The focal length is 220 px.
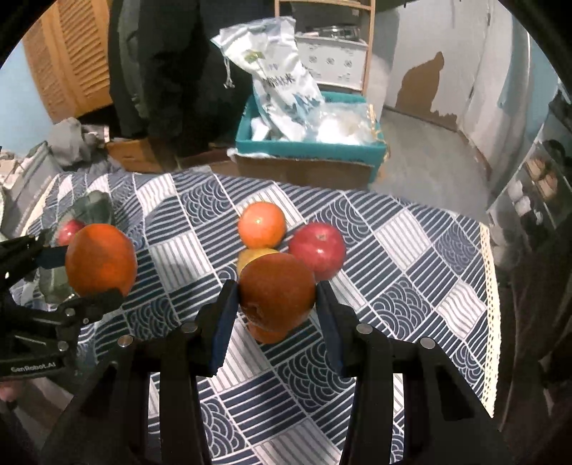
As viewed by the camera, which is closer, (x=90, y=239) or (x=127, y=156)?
(x=90, y=239)

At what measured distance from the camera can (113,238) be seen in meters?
0.130

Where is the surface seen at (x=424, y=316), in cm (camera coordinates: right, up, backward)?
(19.9, -11.5, -23.3)

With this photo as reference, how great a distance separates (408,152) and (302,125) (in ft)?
2.765

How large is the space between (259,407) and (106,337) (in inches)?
8.62

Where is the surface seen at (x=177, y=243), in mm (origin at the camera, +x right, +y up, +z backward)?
(-144, -18, -297)

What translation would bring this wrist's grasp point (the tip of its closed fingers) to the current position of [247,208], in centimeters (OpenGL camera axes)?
(-3.7, 6.4, -14.3)

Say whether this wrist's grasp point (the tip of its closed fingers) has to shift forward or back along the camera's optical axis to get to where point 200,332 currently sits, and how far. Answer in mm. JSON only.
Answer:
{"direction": "back", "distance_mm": 56}

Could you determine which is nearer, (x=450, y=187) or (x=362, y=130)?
(x=362, y=130)

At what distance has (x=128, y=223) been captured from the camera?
328 mm

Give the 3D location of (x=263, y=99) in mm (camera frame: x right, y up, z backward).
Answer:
(-32, 320, -467)

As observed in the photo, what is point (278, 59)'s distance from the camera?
0.438 meters

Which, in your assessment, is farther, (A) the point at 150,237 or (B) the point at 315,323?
(A) the point at 150,237

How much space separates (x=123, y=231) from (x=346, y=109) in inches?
20.45

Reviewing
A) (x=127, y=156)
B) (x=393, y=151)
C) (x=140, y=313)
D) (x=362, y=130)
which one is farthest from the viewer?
(x=393, y=151)

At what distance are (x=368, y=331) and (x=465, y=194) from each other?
4.092ft

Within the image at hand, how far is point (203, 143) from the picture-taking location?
0.796m

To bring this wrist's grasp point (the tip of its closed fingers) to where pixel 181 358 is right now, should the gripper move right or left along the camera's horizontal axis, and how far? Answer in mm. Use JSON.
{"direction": "left", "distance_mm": 32}

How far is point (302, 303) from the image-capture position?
0.362 feet

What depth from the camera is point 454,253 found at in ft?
0.875

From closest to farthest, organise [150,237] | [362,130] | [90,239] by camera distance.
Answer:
[90,239] < [150,237] < [362,130]

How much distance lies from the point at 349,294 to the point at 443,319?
0.489 ft

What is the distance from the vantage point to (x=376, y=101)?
85.4cm

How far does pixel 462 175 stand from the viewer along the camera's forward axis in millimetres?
910

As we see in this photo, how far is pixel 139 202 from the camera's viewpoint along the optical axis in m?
0.341

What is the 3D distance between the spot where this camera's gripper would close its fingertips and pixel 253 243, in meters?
0.138

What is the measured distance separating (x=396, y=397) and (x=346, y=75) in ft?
2.530
